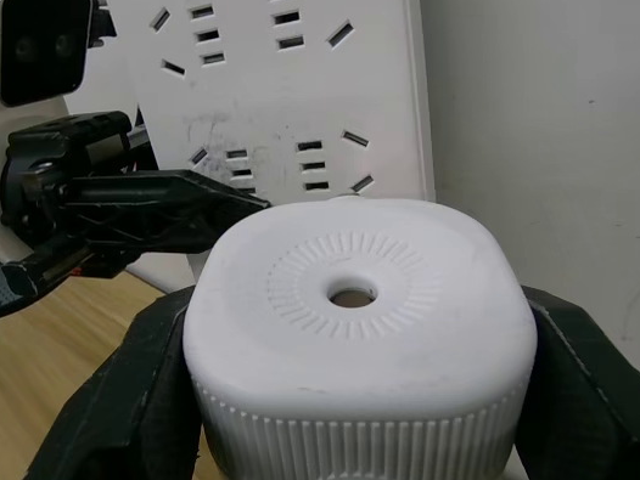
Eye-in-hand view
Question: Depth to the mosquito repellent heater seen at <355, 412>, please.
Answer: In camera coordinates, the mosquito repellent heater seen at <355, 412> has a depth of 6.1cm.

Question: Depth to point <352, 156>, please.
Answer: In camera coordinates, point <352, 156> has a depth of 15.0cm.

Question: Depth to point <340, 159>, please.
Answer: In camera coordinates, point <340, 159> has a depth of 15.2cm.

